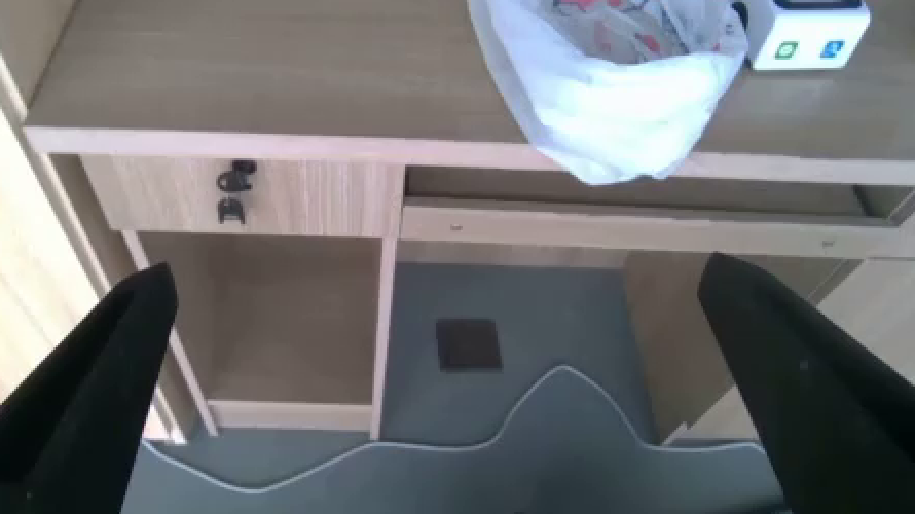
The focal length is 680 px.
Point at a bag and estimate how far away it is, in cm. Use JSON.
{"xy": [607, 27], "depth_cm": 67.2}
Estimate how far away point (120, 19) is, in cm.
64.5
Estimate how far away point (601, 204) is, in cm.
67.6
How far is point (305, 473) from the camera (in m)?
1.131
